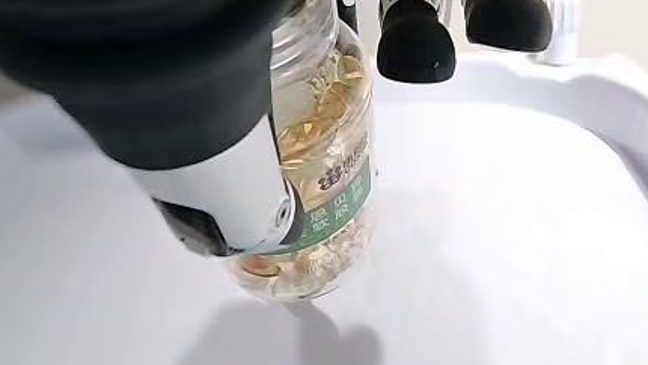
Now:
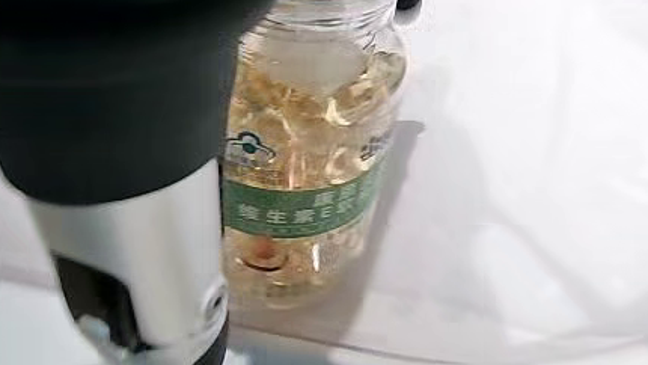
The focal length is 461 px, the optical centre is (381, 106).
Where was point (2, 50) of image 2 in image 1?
on the gripper
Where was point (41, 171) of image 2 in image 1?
on the gripper
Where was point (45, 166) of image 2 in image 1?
on the gripper
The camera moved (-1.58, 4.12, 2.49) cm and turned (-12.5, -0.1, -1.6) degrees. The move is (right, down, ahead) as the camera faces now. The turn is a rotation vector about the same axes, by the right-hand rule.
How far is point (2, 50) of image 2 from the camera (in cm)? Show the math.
Match in image 1: it moves with the camera, so can't triangulate
Depth by eye ≈ 4.1 cm
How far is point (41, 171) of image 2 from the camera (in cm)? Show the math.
Match in image 1: it moves with the camera, so can't triangulate
Depth by eye ≈ 4.9 cm
